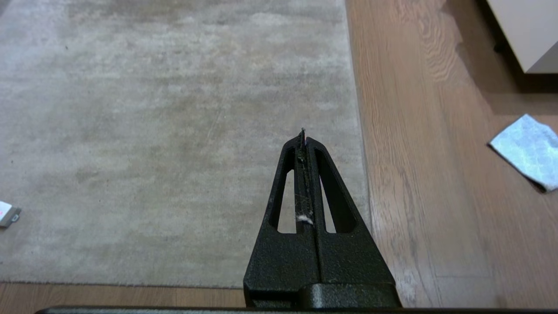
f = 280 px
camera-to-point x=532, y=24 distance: 79 cm
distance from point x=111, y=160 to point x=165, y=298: 44 cm
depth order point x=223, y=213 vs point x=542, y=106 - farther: Point x=542, y=106
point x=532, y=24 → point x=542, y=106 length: 26 cm
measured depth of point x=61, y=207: 78 cm
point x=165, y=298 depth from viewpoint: 68 cm
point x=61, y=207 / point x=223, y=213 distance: 46 cm
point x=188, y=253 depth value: 71 cm
